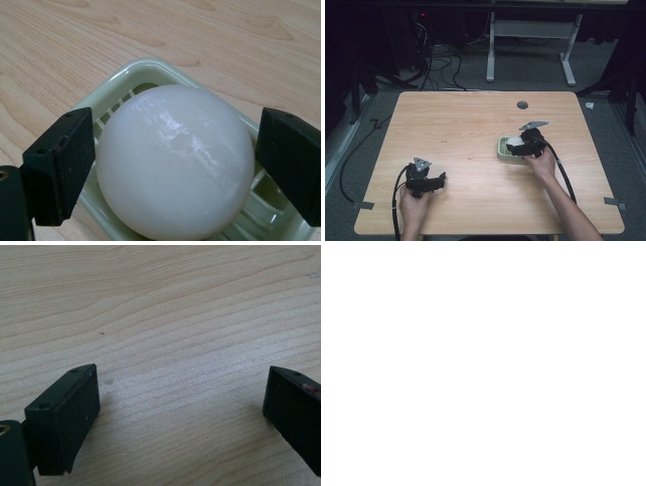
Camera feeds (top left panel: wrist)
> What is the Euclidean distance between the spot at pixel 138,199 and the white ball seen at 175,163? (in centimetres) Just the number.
1.9
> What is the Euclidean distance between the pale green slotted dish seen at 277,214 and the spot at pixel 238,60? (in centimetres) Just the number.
11.0
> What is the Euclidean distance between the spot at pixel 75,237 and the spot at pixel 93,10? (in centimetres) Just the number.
18.0
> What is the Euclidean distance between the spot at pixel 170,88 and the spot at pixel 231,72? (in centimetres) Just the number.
8.4
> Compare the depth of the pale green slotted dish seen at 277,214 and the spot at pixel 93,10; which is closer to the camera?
pale green slotted dish seen at 277,214
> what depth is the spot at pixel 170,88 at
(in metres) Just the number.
0.109
